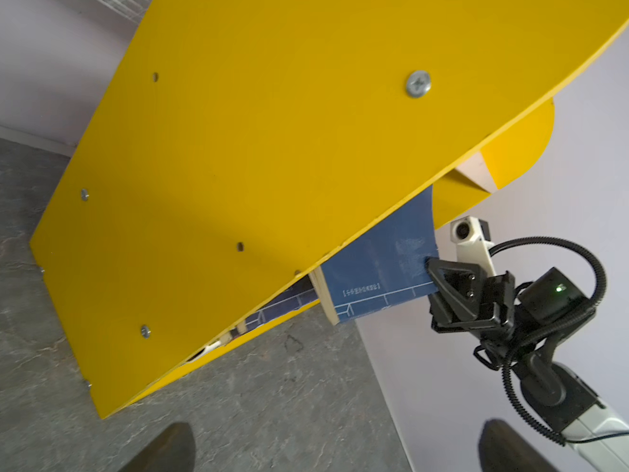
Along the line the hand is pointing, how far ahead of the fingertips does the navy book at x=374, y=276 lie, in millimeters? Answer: 202 mm forward.
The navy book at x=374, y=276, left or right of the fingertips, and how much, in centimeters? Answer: It comes to 4.5 cm right.
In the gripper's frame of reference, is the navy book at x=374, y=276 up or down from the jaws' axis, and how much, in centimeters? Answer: Go 6.2 cm down.
